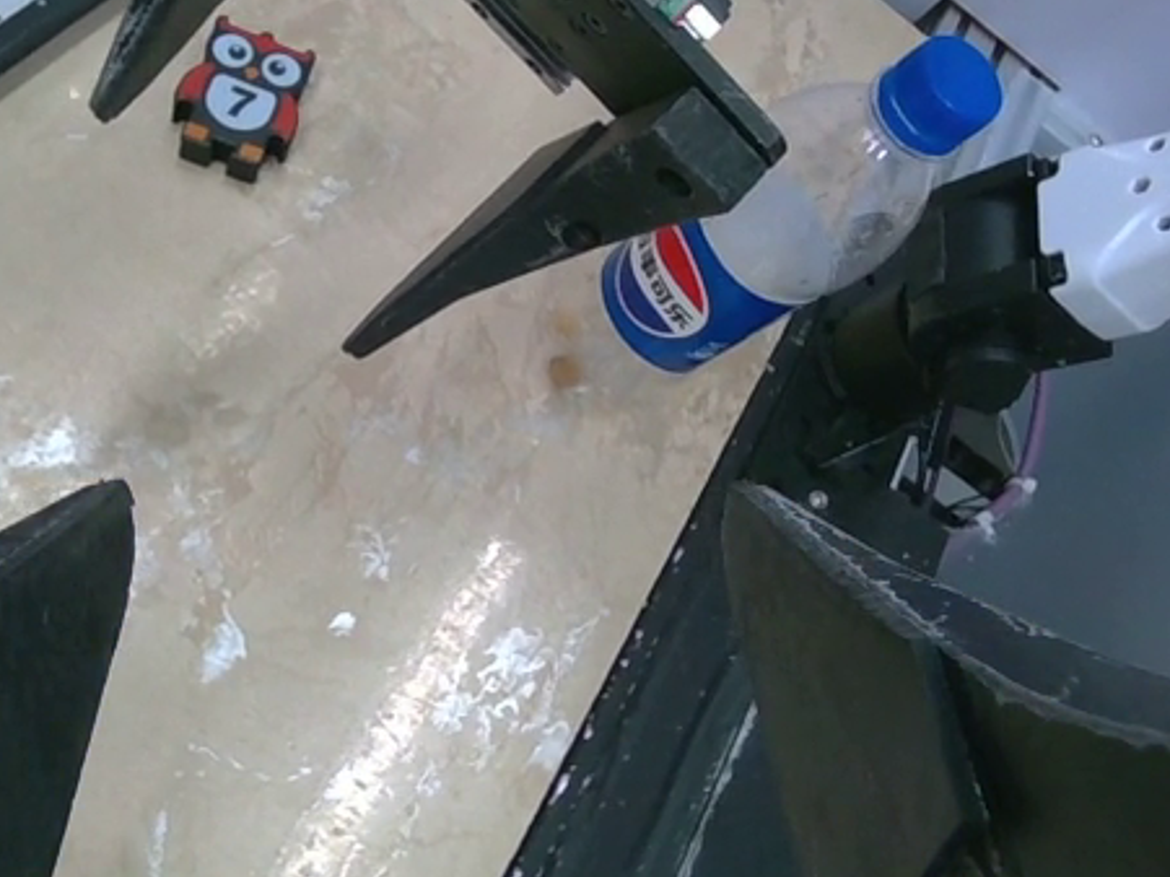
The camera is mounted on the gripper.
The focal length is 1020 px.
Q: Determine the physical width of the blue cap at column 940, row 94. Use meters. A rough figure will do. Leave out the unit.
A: 0.03
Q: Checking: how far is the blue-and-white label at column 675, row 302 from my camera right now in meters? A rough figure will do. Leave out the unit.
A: 0.38
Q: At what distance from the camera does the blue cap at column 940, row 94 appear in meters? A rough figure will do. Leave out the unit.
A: 0.28
